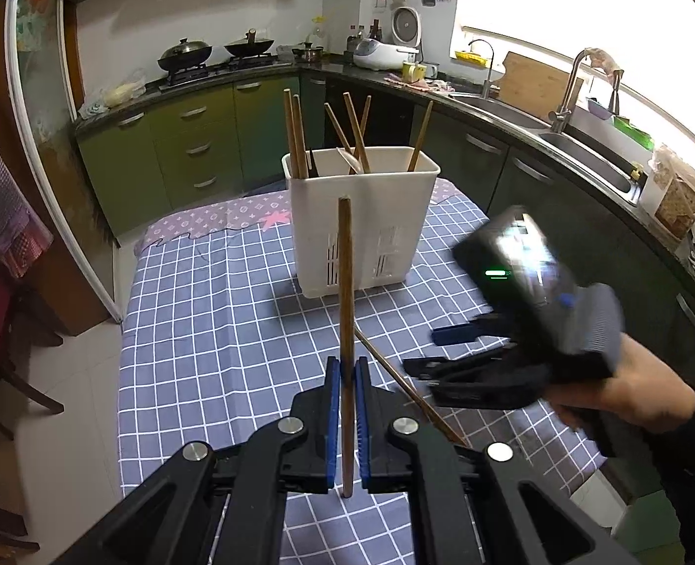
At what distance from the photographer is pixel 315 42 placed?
1.668 m

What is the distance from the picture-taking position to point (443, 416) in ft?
0.867

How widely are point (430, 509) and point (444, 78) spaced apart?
1636 millimetres

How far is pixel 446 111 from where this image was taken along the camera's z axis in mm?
857

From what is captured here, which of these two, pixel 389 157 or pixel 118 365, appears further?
pixel 118 365

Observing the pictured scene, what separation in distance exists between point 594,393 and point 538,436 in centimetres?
17.2

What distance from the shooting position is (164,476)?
5.2 cm

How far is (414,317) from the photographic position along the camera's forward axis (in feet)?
1.135

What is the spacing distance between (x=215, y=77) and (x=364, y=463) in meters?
1.731

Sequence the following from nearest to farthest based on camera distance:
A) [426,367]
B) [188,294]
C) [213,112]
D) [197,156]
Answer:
[426,367], [188,294], [213,112], [197,156]

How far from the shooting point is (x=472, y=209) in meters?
0.519

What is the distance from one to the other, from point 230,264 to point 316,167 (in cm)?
18.3

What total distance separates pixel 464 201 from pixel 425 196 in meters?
0.299

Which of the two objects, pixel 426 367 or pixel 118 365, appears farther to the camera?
pixel 118 365

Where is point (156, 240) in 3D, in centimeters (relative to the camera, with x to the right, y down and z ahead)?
(-31.0, -7.0, 42.2)

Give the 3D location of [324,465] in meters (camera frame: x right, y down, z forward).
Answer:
(-0.006, 0.046, 0.067)

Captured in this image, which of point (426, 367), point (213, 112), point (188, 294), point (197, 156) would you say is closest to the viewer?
point (426, 367)

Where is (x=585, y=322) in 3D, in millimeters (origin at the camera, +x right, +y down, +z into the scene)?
(142, 22, 139)

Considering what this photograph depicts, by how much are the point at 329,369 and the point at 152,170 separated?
1.713 m

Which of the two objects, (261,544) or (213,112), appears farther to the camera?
(213,112)

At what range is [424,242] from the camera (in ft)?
1.457

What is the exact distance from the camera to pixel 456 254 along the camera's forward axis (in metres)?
0.160

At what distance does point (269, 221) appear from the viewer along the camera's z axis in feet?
1.502
